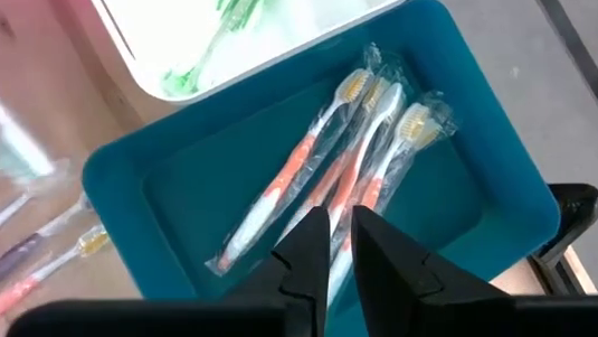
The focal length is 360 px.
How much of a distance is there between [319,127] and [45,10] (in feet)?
0.728

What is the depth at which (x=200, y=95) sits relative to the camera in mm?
206

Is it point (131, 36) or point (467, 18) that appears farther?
point (467, 18)

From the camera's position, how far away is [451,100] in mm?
275

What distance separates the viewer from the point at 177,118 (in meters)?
0.220

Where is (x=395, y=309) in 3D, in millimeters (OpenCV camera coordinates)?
(19, 27, 70)

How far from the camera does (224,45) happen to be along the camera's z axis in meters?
0.261

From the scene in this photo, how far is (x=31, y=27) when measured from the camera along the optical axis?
0.274m

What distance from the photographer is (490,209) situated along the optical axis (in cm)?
29.3

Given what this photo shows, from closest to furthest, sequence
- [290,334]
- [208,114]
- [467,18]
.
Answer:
[290,334], [208,114], [467,18]

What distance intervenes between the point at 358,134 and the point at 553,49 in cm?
141.8

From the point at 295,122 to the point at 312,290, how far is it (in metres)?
0.232

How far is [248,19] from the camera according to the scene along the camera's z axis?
26.2 cm

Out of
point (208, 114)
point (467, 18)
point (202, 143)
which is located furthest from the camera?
point (467, 18)

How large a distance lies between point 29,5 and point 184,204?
18.8cm

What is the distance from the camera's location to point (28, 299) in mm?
254

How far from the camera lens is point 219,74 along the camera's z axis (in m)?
0.263

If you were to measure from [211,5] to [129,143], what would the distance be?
108mm

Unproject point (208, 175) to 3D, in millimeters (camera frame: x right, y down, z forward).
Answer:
(-67, 5, 276)

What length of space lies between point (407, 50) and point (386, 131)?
71mm

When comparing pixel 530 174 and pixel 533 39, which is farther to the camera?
pixel 533 39

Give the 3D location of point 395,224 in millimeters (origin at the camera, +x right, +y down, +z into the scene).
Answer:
(76, 44, 287)

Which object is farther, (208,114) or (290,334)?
(208,114)
